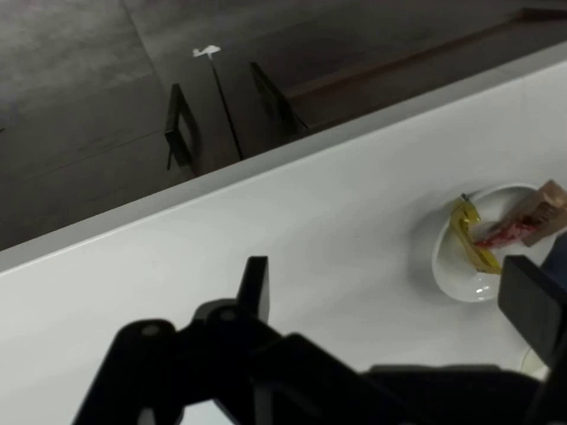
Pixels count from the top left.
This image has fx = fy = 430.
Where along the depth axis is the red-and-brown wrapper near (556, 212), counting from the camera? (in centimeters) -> 34.2
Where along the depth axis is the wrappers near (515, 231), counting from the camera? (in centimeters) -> 33.9
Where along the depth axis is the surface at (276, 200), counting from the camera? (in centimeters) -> 33.0
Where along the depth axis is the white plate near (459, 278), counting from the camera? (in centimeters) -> 39.8
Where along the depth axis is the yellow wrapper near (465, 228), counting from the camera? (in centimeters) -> 34.0
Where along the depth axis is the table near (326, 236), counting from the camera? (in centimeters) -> 35.4
